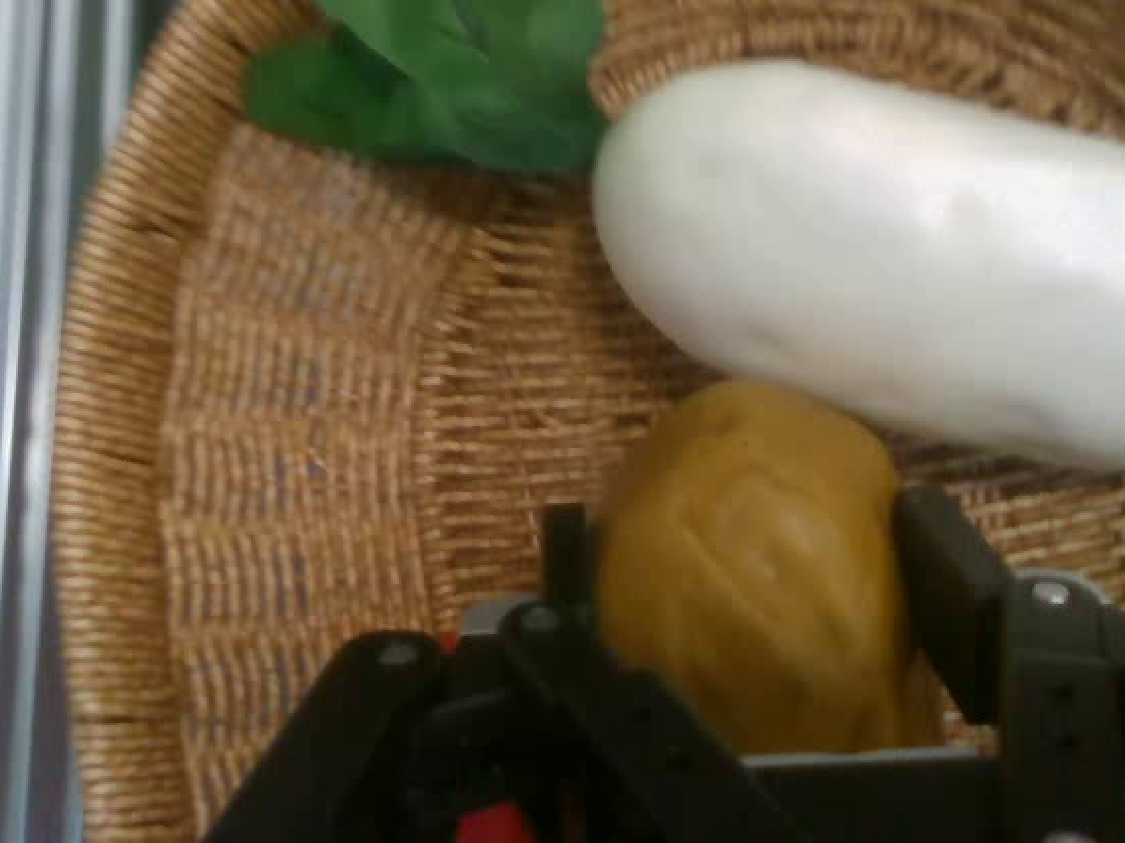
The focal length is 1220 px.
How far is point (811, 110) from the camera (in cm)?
21.3
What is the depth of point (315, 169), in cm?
27.0
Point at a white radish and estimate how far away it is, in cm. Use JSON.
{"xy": [937, 264], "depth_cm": 20.1}
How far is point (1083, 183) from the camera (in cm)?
19.8
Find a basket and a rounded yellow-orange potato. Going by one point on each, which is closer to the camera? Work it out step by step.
Basket: at (339, 367), depth ≈ 28.3 cm
Rounded yellow-orange potato: at (748, 568), depth ≈ 16.2 cm
Compare the depths: 16.2 < 28.3
Closer to the camera: rounded yellow-orange potato
